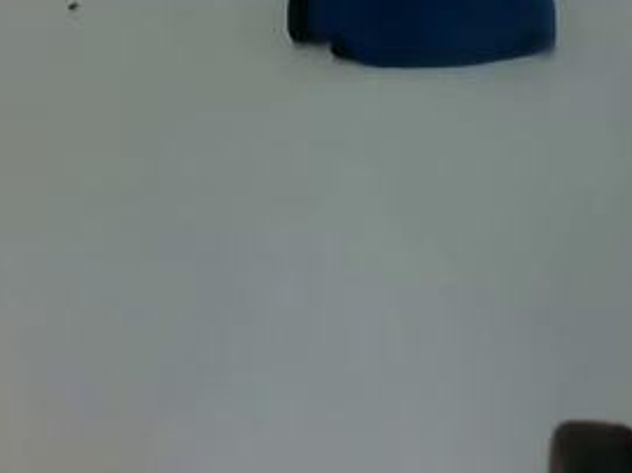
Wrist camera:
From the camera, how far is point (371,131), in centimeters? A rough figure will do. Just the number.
56
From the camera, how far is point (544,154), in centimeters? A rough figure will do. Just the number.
55
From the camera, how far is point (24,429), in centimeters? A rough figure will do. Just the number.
52
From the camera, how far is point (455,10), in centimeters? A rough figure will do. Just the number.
57
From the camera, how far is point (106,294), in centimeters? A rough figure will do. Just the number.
54
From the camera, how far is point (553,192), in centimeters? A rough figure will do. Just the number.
54
